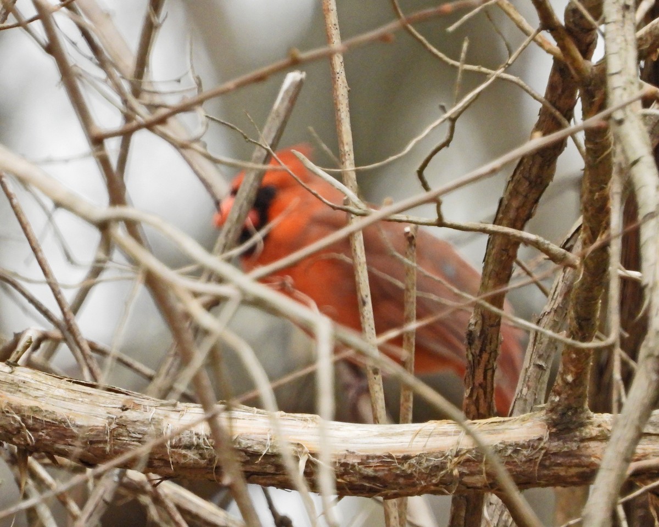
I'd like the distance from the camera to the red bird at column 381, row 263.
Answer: about 53.7cm
